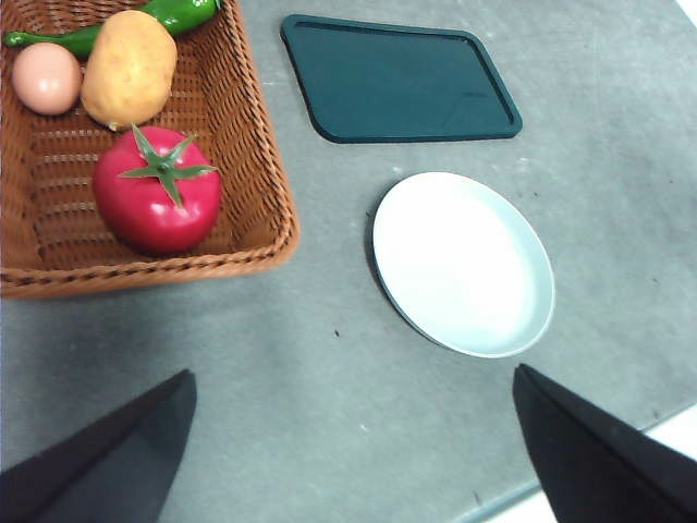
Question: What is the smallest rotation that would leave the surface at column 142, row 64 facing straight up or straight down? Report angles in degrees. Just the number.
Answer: 28

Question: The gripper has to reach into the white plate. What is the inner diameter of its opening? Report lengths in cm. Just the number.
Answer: 18

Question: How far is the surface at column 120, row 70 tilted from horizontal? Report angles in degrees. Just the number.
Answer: 26

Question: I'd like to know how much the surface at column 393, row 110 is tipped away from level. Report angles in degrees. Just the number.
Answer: 1

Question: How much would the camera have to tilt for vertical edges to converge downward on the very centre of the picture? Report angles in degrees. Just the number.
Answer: 34

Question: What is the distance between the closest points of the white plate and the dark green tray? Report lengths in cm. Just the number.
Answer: 5

